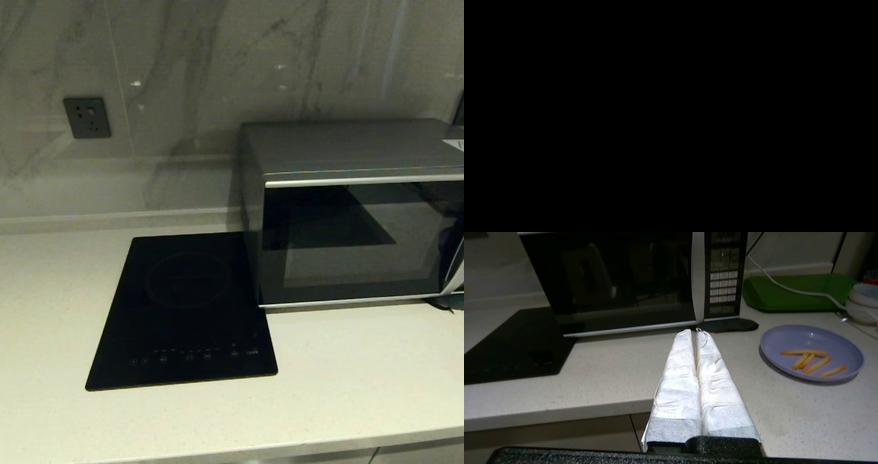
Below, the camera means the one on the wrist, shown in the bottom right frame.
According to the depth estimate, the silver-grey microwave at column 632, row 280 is nineteen inches from the camera.
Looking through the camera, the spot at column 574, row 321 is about twenty-one inches away.
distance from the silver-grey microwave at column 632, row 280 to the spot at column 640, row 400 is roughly eleven inches
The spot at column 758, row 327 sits twenty-three inches from the camera.
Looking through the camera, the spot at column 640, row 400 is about sixteen inches away.
